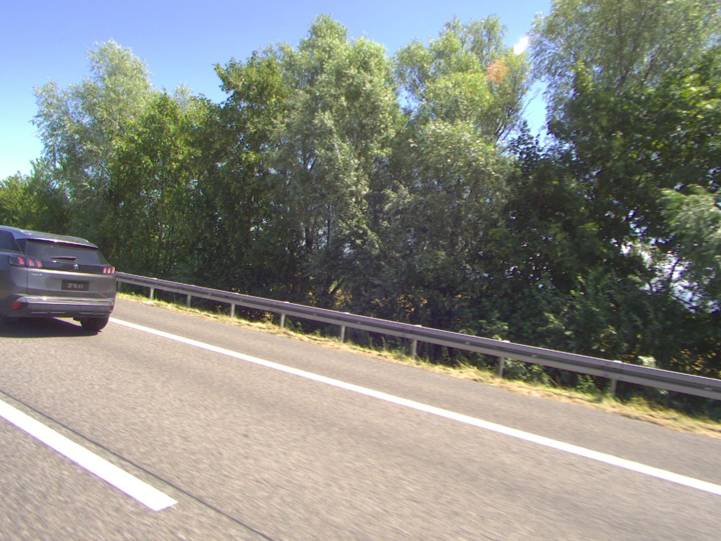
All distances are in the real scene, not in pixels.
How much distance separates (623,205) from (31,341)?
13.5 meters

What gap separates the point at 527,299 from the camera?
1246 cm

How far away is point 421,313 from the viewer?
12.8 m

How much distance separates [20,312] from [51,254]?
85cm

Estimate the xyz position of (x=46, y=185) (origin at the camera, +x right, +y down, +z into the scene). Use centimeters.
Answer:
(-1808, -474, 2593)

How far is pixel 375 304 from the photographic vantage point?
14356 millimetres

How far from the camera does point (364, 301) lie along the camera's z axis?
578 inches

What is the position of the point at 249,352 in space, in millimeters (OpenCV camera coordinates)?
(-2074, 1471, 8300)

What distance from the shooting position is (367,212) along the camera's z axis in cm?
1477

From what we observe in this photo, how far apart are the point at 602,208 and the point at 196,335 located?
1075cm

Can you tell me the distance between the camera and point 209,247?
18039mm

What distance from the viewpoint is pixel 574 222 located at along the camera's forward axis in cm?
1245

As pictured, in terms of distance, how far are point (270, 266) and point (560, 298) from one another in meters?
9.91

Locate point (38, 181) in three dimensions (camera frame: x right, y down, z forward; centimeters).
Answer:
(-1825, -484, 2552)

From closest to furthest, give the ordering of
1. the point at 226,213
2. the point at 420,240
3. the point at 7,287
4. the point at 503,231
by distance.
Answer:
1. the point at 7,287
2. the point at 503,231
3. the point at 420,240
4. the point at 226,213

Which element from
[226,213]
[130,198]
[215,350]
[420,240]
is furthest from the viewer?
[130,198]

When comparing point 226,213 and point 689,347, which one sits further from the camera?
point 226,213

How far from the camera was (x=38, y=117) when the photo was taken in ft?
70.9

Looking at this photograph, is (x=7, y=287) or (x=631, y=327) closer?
(x=7, y=287)

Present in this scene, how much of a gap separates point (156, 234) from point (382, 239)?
1167 cm

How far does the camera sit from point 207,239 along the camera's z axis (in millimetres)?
18272

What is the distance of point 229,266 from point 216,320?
217 inches

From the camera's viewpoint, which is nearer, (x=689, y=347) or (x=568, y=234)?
(x=689, y=347)
